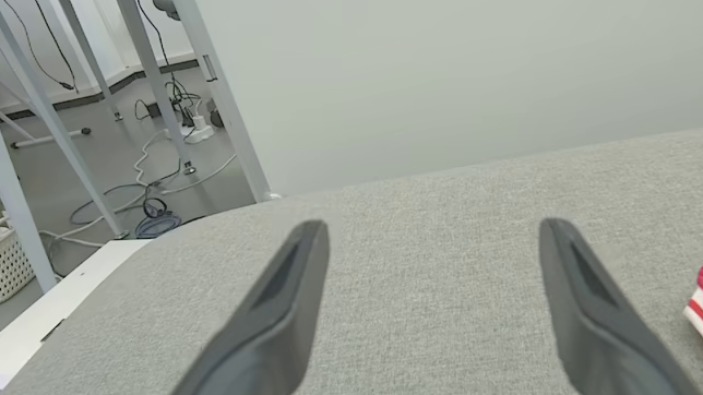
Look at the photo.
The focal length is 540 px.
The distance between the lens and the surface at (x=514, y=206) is 37 centimeters.
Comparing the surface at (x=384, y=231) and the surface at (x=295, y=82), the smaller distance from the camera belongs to the surface at (x=384, y=231).
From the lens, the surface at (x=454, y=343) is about 28 centimeters away.
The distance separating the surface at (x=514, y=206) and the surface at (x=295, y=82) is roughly 43 centimeters.
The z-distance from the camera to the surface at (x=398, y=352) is 28 centimeters.
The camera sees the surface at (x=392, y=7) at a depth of 64 centimeters.
